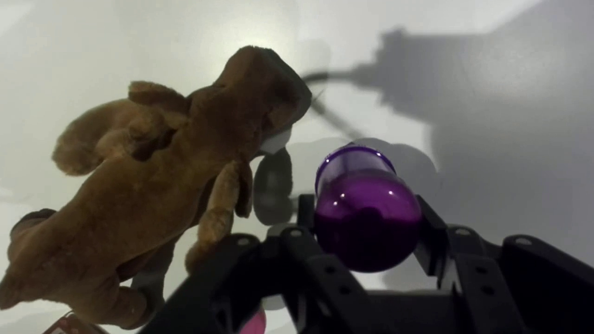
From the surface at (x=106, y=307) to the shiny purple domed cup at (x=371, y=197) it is 19 centimetres.
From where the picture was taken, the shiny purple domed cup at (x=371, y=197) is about 14 centimetres away.
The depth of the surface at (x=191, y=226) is 25 centimetres.
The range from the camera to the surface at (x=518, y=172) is 21 centimetres.
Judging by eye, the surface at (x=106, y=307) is 22 centimetres from the camera.
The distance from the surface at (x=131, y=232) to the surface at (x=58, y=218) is 4 centimetres.
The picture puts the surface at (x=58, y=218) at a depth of 18 centimetres.
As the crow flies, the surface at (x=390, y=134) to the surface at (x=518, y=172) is 8 centimetres.
